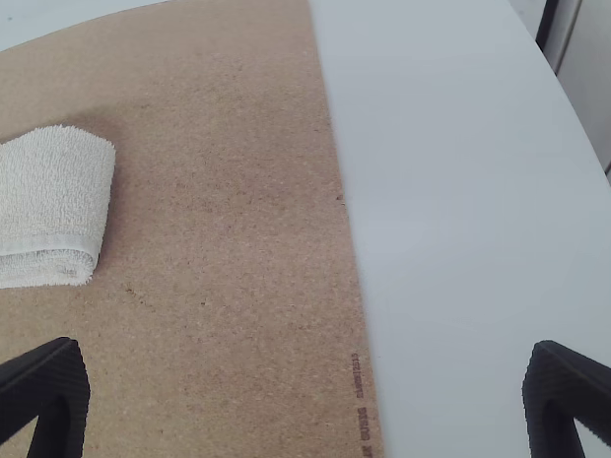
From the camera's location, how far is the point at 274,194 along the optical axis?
325 mm

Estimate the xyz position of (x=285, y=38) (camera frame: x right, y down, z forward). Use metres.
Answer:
(-0.016, -0.147, 0.396)

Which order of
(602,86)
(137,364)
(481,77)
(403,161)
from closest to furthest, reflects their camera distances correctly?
(137,364)
(403,161)
(481,77)
(602,86)

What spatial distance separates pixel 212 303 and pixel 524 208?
0.638 feet

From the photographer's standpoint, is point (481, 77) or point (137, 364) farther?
point (481, 77)

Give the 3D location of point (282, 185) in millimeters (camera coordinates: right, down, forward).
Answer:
(-14, -26, 328)

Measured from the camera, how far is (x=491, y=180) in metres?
0.323

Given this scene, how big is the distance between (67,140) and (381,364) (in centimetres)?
23.1

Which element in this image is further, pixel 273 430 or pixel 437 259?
pixel 437 259

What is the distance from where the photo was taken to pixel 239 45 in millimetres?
395

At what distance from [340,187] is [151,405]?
0.550ft

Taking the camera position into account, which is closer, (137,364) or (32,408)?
(32,408)

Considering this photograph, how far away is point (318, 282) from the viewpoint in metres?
0.295

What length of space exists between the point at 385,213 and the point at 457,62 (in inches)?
5.85

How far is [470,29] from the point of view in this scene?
1.308 feet

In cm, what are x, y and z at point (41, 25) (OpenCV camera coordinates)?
(-27.1, -21.1, 45.3)

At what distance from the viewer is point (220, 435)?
0.253 meters

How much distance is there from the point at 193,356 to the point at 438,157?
191 mm

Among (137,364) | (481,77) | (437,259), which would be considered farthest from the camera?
(481,77)

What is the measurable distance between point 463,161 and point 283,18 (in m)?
0.192

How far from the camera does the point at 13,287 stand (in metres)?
0.301

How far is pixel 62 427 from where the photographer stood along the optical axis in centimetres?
8.6

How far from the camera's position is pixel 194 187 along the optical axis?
331 mm
